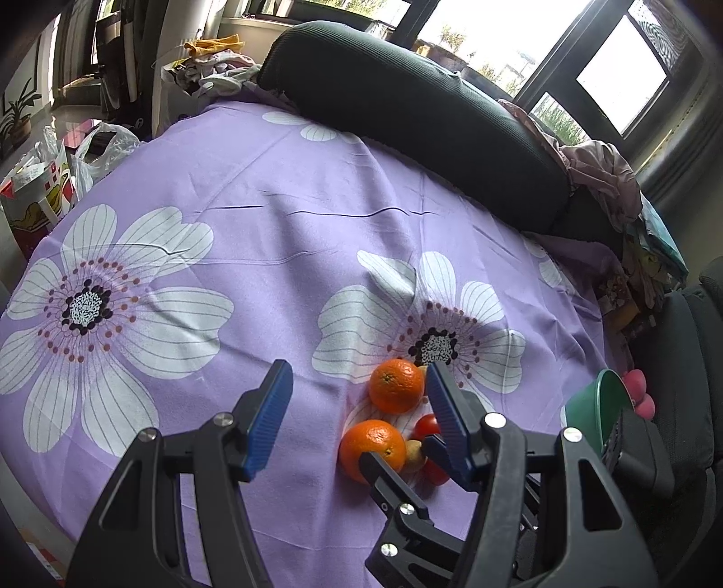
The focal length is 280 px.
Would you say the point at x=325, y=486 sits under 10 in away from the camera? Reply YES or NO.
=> YES
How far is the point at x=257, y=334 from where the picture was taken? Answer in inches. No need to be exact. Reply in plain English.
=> Roughly 8 in.
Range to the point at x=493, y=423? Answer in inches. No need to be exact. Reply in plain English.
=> Maybe 3 in.
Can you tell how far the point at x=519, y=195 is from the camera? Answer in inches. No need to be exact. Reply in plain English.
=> 20 in.
